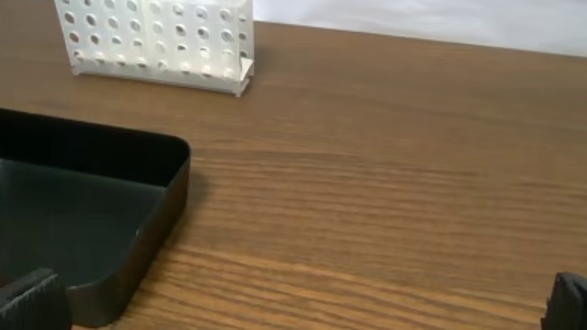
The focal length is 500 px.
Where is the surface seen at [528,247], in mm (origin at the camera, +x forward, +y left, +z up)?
(325, -157, -55)

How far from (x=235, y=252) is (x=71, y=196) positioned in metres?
0.130

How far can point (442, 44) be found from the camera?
22.77 inches

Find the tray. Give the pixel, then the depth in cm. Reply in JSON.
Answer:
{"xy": [5, 214], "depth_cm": 33.9}

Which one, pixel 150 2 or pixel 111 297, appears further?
pixel 150 2

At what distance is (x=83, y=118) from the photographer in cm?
43.8

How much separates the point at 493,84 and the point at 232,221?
1.070ft

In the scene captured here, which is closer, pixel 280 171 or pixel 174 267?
pixel 174 267

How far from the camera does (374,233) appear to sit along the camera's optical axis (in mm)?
332

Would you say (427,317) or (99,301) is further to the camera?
(427,317)

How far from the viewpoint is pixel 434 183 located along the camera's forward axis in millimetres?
375

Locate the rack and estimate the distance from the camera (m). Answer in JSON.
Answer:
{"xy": [159, 24], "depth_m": 0.436}

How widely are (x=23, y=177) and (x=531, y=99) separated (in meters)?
0.458

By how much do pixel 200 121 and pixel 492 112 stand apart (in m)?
0.271

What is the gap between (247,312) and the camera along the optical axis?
281 mm

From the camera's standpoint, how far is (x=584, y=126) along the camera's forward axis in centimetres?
44.5

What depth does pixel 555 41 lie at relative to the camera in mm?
564

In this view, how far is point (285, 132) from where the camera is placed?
42.7 cm

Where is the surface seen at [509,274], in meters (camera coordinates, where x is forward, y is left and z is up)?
(0.306, -0.135, -0.069)
